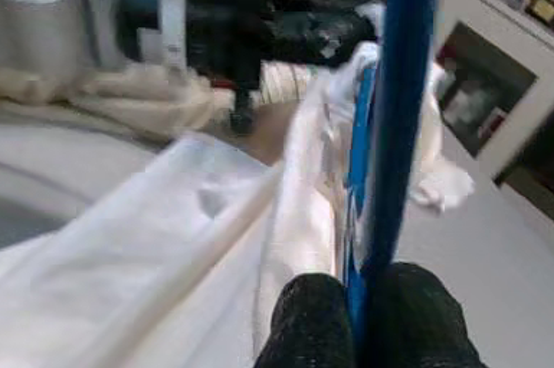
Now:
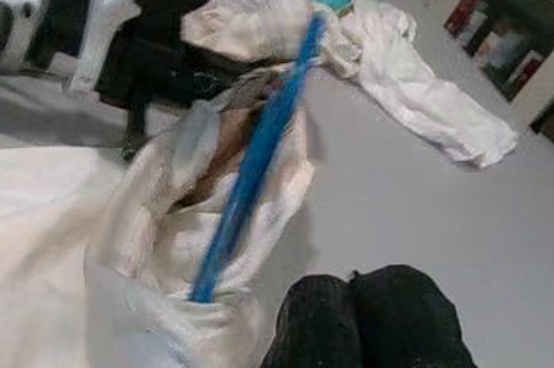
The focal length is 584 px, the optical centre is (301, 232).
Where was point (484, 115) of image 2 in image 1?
[445, 163]
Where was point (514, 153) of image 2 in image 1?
[473, 198]
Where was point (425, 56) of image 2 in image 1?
hidden
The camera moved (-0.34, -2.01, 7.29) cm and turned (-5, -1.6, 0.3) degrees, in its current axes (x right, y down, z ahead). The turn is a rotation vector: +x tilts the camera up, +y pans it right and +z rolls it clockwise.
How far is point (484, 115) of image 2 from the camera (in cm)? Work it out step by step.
Match in image 1: (445, 163)
Lens distortion: small
Without the rotation = (445, 163) rotated by (5, 1.6, -0.3) degrees = (464, 109)
Disparity in x = 464 - 484 = -20 px
Pixels from centre = 464 - 301 = 163 px
Depth = (focal length · move right - pixels from centre · move ahead) / disparity = (584 · (-0.34) - 163 · 7.29) / (-20) = (-198.56 - 1188.27) / (-20) = -1386.83 / (-20) = 69.3 cm
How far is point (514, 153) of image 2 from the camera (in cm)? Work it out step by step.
Match in image 1: (473, 198)
Lens distortion: small
Without the rotation = (473, 198) rotated by (5, 1.6, -0.3) degrees = (492, 145)
Disparity in x = 492 - 514 = -22 px
Pixels from centre = 492 - 301 = 191 px
Depth = (focal length · move right - pixels from centre · move ahead) / disparity = (584 · (-0.34) - 191 · 7.29) / (-22) = (-198.56 - 1392.39) / (-22) = -1590.95 / (-22) = 72.3 cm
